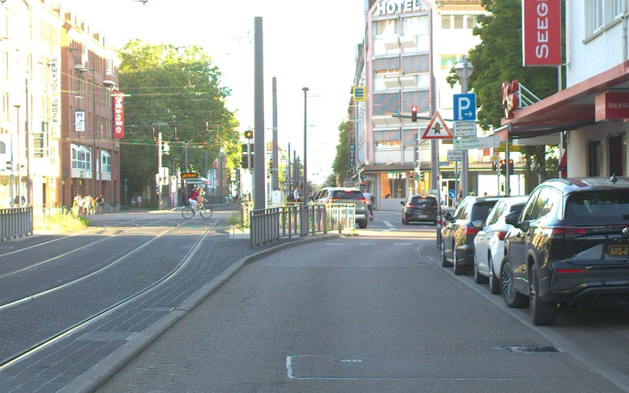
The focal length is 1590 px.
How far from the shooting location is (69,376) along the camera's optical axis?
1260 cm

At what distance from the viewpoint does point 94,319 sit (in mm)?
18481

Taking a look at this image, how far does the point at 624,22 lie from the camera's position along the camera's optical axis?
124 ft

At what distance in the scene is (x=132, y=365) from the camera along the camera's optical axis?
13.7 m

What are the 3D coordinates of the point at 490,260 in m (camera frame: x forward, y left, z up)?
(26.11, -2.90, -1.05)

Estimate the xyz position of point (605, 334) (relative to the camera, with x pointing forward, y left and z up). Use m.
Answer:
(16.95, -3.11, -1.46)

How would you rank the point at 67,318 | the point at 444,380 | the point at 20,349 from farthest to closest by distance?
1. the point at 67,318
2. the point at 20,349
3. the point at 444,380

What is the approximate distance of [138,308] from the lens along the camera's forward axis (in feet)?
66.1

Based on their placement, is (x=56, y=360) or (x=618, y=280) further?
(x=618, y=280)

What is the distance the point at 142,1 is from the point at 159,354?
20.6 m

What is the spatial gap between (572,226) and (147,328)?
15.5ft

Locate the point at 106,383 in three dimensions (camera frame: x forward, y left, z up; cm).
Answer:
(1225, 160, -143)

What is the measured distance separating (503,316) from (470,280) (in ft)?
24.9

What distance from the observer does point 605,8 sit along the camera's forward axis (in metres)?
40.7

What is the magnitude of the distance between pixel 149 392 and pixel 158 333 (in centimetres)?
416

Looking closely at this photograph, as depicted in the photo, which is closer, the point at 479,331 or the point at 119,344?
the point at 119,344

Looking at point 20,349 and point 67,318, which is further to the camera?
point 67,318

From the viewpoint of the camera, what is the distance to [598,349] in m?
15.4

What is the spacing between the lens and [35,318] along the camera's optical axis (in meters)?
18.7

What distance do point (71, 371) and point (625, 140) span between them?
26.6 m

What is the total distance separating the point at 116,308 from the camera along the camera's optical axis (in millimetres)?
20128

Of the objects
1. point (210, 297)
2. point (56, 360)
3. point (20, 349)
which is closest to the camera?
point (56, 360)

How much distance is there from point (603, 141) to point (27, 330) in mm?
25973
